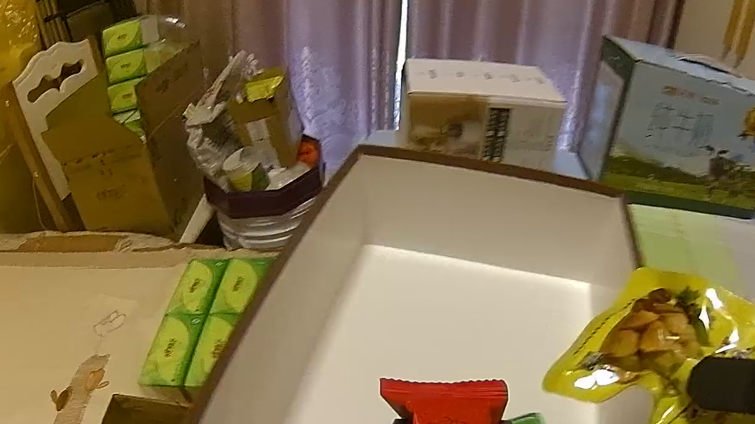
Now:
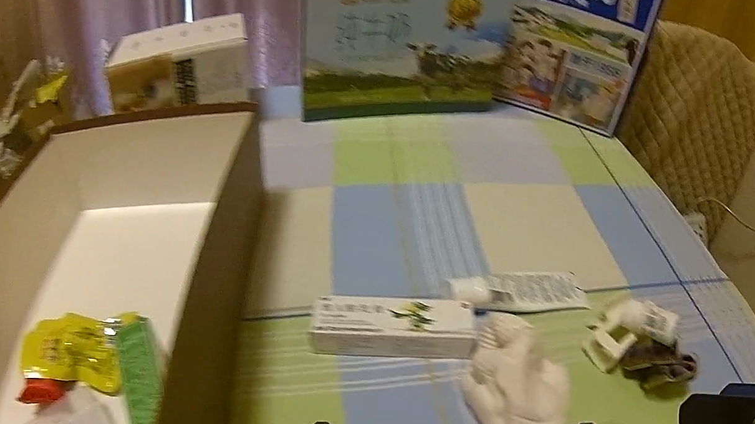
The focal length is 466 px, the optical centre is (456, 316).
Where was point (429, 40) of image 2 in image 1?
[724, 145]
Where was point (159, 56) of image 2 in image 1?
[473, 96]
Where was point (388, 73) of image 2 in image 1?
[683, 169]
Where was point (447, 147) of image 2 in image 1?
[728, 255]
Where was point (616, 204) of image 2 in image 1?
out of view
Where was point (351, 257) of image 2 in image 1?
hidden
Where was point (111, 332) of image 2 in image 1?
hidden
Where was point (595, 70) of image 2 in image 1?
out of view
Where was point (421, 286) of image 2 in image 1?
hidden
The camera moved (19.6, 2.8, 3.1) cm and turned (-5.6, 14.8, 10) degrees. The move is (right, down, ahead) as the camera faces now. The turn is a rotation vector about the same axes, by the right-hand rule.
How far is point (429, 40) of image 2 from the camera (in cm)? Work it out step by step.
Same point in image 1: (724, 145)
Lens distortion: too large to triangulate
Estimated depth ≈ 50.9 cm
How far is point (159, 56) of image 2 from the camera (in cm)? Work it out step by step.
Same point in image 1: (473, 96)
Lens distortion: too large to triangulate
Estimated depth ≈ 38.4 cm
